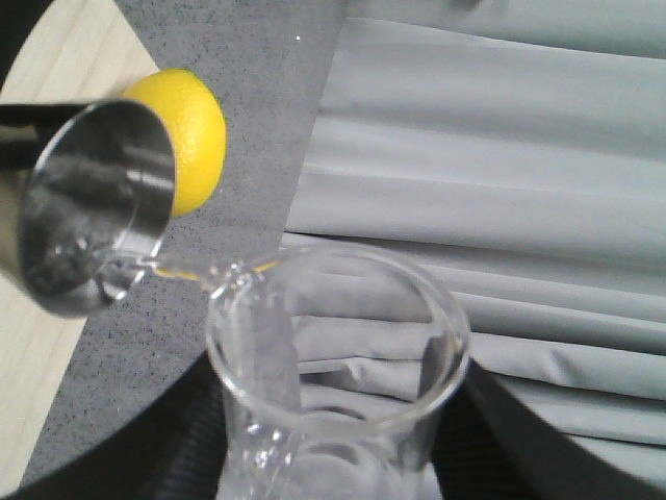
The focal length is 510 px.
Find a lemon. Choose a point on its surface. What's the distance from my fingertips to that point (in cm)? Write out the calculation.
Where the fingertips would meet: pixel (339, 377), depth ≈ 11.7 cm
Lemon: pixel (174, 93), depth ≈ 27.4 cm
Forward = object depth - fingertip depth = 27.4 - 11.7 = 15.7 cm
Right of the fingertips ≈ -8.8 cm
Down from the fingertips ≈ -11.0 cm
Total distance = sqrt(forward^2 + right^2 + down^2) = sqrt(15.7^2 + (-8.8)^2 + (-11.0)^2) = 21.1 cm
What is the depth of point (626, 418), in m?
0.523
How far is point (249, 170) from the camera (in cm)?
54.2
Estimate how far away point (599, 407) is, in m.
0.538
